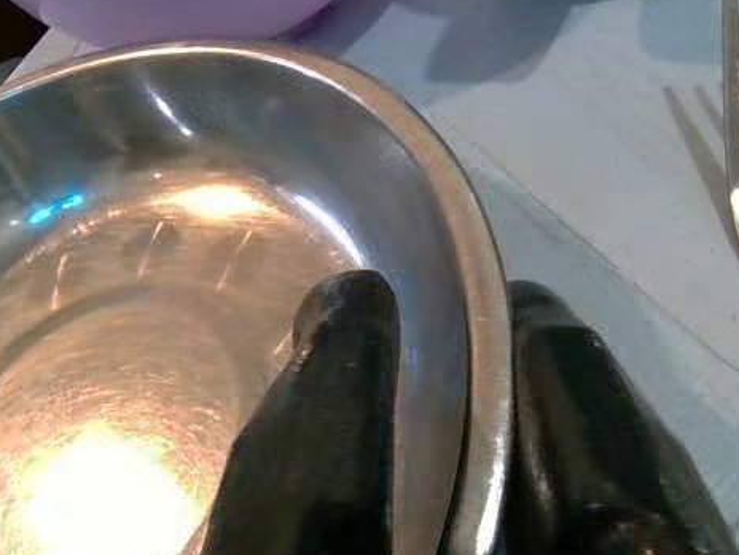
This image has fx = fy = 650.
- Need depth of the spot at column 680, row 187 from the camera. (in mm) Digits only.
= 131
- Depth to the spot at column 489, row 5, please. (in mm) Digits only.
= 190
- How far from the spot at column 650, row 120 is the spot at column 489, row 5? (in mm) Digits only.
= 71
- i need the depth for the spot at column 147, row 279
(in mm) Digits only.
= 153
